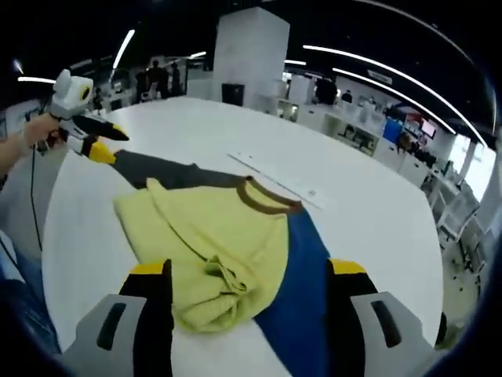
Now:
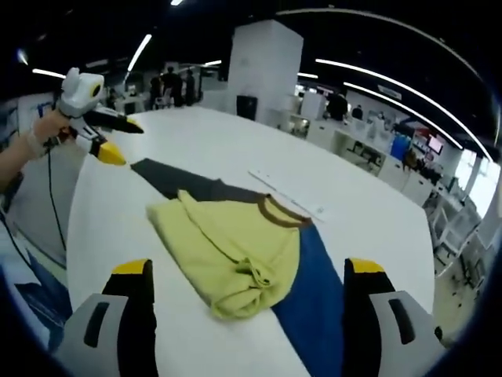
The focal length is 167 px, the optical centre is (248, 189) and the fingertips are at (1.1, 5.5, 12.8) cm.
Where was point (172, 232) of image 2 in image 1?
[135, 225]
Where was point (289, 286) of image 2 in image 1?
[276, 290]
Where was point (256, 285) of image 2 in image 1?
[229, 291]
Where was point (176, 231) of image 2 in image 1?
[141, 224]
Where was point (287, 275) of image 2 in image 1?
[272, 276]
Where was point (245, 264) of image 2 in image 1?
[213, 263]
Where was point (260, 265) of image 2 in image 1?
[237, 263]
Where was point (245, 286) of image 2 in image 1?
[216, 292]
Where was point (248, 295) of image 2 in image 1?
[220, 304]
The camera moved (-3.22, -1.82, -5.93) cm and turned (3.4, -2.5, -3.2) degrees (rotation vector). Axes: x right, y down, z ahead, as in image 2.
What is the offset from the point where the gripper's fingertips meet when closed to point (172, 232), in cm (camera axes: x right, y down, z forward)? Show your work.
In image 1: (135, 225)
Lens distortion: too large to triangulate
Estimated depth: about 28.6 cm
Right of the camera: about -14.4 cm
Down from the camera: about 8.1 cm
From the fingertips = (right, down, depth) - fingertips = (-14.4, 8.1, 28.6) - (1.1, 5.5, 12.8) = (-15.5, 2.6, 15.8) cm
Is that point where the fingertips would close? no
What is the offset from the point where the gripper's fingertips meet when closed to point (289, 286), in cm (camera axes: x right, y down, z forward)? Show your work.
In image 1: (276, 290)
Lens distortion: too large to triangulate
Estimated depth: about 22.5 cm
Right of the camera: about 6.6 cm
Down from the camera: about 15.3 cm
From the fingertips = (right, down, depth) - fingertips = (6.6, 15.3, 22.5) - (1.1, 5.5, 12.8) = (5.5, 9.8, 9.7) cm
Is that point where the fingertips would close? no
